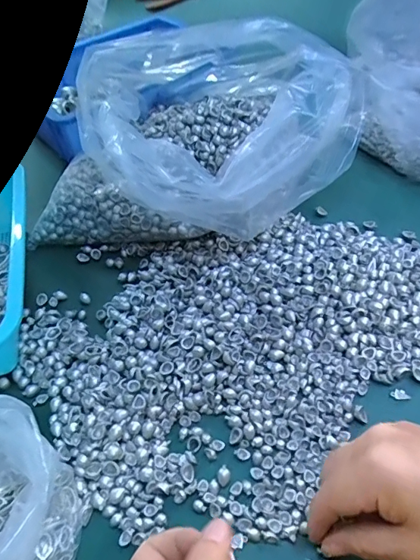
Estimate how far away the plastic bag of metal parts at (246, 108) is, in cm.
47.6
